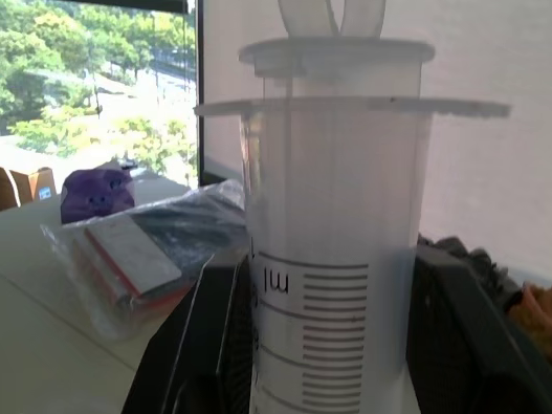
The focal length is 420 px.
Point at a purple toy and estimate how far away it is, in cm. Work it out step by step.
Position in the image: (96, 192)
Endpoints: (62, 198), (130, 188)
Span in the image = √((130 − 62)² + (198 − 188)²) = 69 px
True span ≈ 9.8 cm
Depth = focal length × true span ÷ span in the image = 420 × 9.8 ÷ 69 = 59.7 cm
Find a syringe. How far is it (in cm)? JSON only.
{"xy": [324, 290], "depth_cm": 7.6}
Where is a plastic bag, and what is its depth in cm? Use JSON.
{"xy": [155, 248], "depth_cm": 51.5}
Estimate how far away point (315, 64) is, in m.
0.071
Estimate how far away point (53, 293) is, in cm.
44.1
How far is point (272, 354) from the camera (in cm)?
8.4
